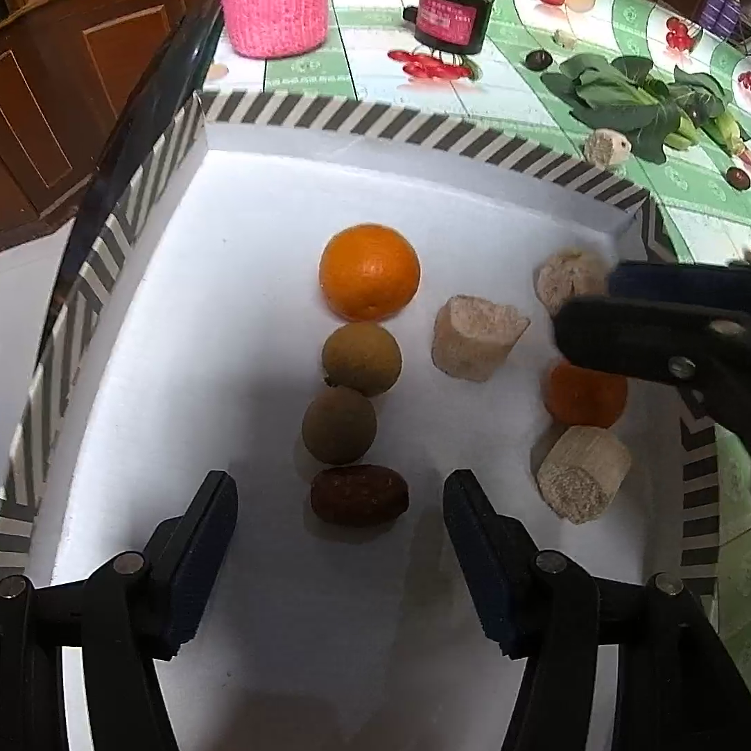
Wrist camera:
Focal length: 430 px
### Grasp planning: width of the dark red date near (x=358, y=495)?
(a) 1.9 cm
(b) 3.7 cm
a

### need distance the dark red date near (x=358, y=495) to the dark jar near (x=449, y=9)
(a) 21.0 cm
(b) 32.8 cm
b

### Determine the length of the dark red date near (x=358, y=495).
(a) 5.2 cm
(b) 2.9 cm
b

